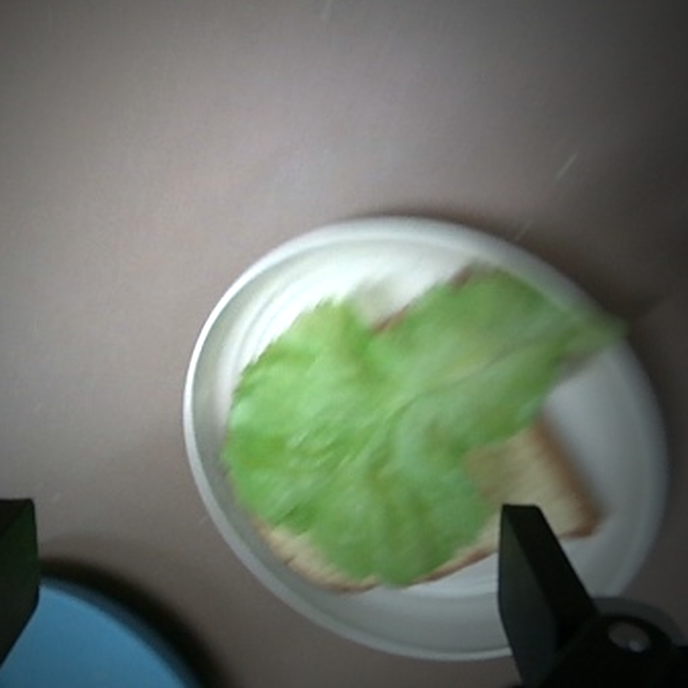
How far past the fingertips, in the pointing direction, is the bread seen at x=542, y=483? ~138 millimetres.
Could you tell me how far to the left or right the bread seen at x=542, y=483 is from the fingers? 96 millimetres to the right.
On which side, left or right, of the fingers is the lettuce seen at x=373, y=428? Right.
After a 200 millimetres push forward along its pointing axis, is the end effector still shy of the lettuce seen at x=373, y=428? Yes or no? No.
